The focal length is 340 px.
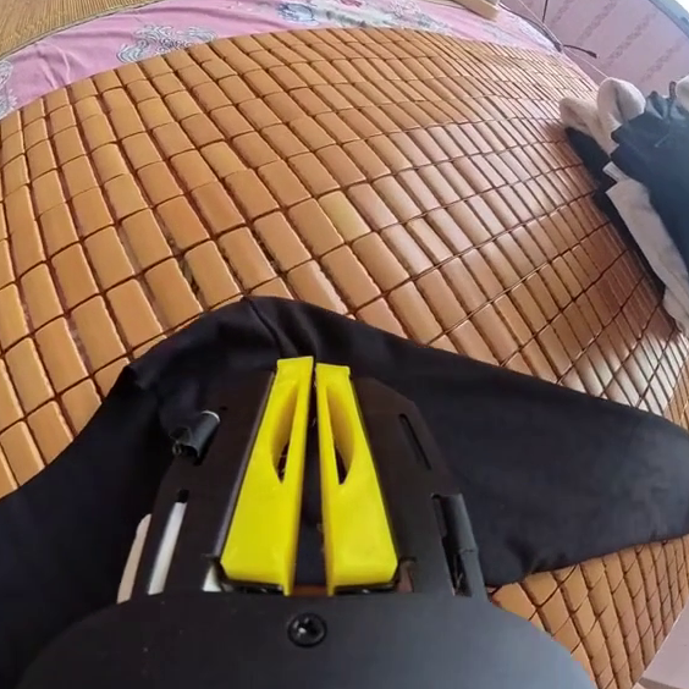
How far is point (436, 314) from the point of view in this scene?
0.716 feet

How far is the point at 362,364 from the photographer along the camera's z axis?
0.189m

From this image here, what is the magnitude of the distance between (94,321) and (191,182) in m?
0.109

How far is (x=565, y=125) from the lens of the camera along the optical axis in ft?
1.238

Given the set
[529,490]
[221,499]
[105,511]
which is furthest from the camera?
[529,490]

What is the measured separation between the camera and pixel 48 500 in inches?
4.81

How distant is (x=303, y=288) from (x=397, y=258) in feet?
0.226

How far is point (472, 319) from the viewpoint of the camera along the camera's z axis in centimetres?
22.6

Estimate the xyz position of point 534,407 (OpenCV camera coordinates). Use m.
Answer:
(0.131, 0.042, 0.215)

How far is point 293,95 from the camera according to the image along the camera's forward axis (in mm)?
252

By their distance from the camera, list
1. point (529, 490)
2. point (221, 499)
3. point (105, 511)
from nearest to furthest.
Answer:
point (221, 499) → point (105, 511) → point (529, 490)

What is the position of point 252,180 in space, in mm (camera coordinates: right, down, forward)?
(-60, -111, 211)

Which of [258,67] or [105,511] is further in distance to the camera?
[258,67]

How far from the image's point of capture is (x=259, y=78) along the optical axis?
0.250 m

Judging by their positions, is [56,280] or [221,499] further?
[56,280]

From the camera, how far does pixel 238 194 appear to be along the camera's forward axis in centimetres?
20.4

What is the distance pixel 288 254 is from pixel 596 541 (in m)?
0.310

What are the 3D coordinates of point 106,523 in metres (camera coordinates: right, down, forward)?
(-0.116, 0.087, 0.129)

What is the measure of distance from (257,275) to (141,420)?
102 millimetres

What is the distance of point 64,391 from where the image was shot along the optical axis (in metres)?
0.142

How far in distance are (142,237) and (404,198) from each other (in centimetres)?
18.3

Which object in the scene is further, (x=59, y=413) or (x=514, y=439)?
(x=514, y=439)

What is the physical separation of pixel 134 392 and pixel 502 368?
21.8cm
